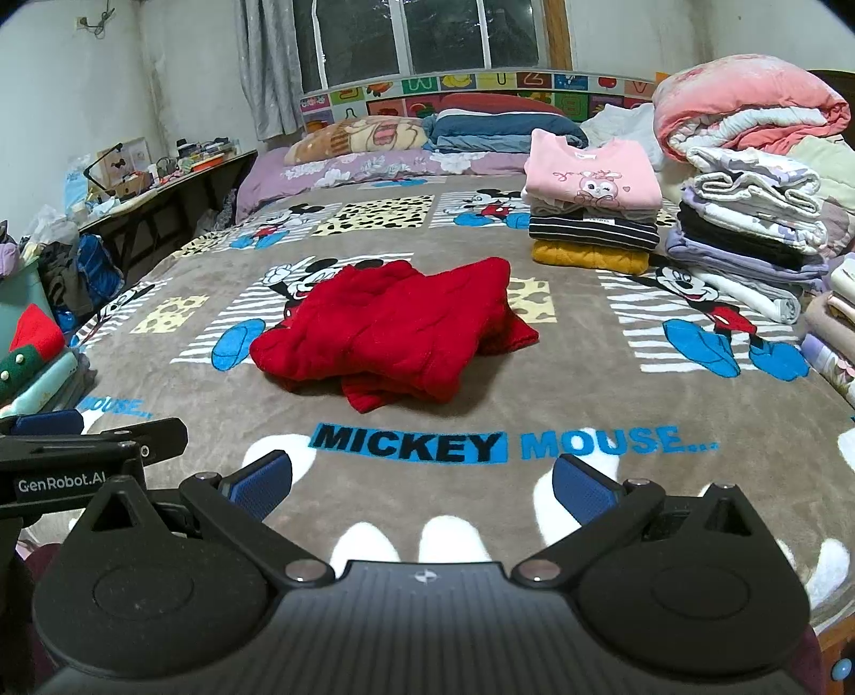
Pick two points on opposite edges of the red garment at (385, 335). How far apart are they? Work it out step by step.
Physical size ≈ 30.9 cm
Edges: (249, 352), (520, 319)
Apparent size = √((520 - 249)² + (352 - 319)²) = 273 px
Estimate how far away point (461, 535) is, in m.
0.27
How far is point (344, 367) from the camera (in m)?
0.36
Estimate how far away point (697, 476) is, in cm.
26.2
